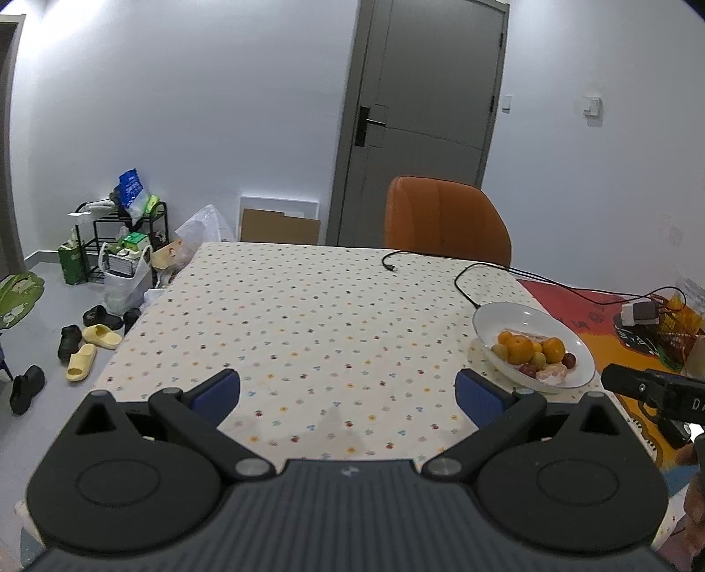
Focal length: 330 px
- From where this photo was taken, how far away is the spot at (364, 19)?
A) 280 cm
B) 1261 cm
C) 132 cm
D) 594 cm
- C) 132 cm
- Looking at this photo, is the spot at (398, 317) farther from the camera than the spot at (439, 160)?
A) No
B) Yes
- A) No
- Determine whether the spot at (312, 181) or the spot at (528, 236) is closer to the camera.
A) the spot at (528, 236)
B) the spot at (312, 181)
- A) the spot at (528, 236)
